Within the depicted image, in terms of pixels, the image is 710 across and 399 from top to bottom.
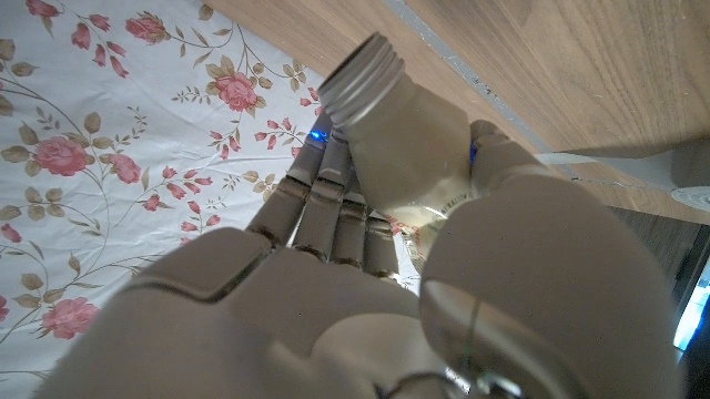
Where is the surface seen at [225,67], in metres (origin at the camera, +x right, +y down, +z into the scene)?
(-0.217, -0.212, 0.401)

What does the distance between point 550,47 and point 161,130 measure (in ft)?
1.65

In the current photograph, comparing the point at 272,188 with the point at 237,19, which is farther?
the point at 272,188

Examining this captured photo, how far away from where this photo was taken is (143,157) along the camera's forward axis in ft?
1.25

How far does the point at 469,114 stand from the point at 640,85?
0.20 meters

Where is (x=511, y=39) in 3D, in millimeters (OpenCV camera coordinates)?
(137, -140, 221)

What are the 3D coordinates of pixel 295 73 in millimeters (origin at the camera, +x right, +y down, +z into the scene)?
(-117, -228, 453)

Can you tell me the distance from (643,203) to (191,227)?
877 mm

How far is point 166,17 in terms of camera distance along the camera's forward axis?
35.4 cm

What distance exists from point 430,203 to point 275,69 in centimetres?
43.8

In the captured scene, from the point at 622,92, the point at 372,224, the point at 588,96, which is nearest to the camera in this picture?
the point at 372,224

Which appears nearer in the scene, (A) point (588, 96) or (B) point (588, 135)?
(A) point (588, 96)

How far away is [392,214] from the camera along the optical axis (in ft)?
0.38

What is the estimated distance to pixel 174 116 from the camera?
1.268ft

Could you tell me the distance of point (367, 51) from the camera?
95 mm

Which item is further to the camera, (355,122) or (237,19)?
(237,19)

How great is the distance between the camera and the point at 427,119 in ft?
0.33

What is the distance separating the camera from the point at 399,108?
3.96 inches

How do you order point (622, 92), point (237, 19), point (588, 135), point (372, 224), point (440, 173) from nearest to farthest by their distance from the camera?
point (440, 173), point (372, 224), point (622, 92), point (588, 135), point (237, 19)

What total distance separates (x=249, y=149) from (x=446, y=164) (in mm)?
426

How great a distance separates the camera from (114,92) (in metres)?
0.35

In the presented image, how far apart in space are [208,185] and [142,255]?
147 millimetres

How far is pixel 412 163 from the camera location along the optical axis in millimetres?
103
